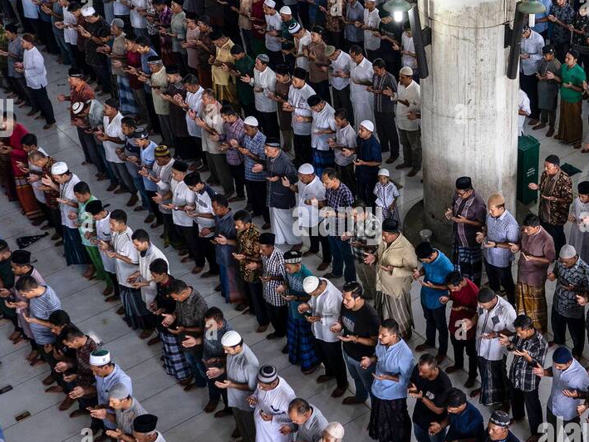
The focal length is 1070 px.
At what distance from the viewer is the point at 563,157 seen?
42.7 feet

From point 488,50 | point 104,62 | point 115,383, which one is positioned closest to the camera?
point 115,383

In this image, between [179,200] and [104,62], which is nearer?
[179,200]

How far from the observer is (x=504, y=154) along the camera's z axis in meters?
11.0

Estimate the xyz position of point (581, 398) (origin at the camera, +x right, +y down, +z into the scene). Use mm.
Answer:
(2164, 1339, 7945)

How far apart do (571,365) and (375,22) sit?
7.76 metres

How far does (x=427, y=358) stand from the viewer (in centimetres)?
817

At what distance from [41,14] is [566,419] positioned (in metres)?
11.5

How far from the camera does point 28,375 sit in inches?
422

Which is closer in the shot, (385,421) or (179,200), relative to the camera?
(385,421)

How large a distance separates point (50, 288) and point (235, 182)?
277 centimetres

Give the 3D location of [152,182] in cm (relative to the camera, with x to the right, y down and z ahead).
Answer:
(-155, -42, 1174)

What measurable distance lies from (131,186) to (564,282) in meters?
5.79

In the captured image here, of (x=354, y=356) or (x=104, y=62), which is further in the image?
(x=104, y=62)

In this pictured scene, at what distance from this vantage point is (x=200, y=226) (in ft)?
36.6

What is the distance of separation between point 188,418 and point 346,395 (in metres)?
1.48

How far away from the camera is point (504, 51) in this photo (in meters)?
10.5

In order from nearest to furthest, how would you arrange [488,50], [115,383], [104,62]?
[115,383]
[488,50]
[104,62]

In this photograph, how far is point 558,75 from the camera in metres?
13.0

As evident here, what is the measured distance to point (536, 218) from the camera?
9352mm

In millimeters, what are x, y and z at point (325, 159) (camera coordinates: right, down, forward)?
(357, -703, 12360)

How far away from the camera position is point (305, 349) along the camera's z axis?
996cm

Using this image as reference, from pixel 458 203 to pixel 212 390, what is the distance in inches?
117
